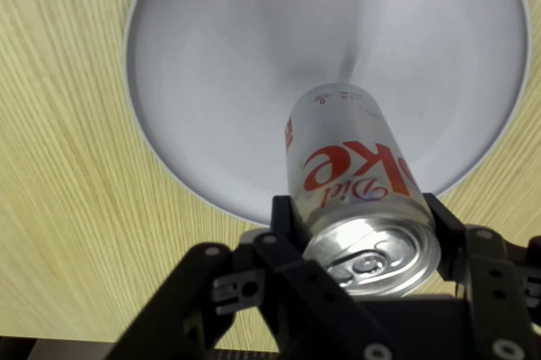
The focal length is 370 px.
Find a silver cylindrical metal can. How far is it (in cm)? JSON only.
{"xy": [364, 210], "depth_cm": 12.6}
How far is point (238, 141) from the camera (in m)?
0.290
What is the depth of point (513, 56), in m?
0.228
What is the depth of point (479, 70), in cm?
24.0
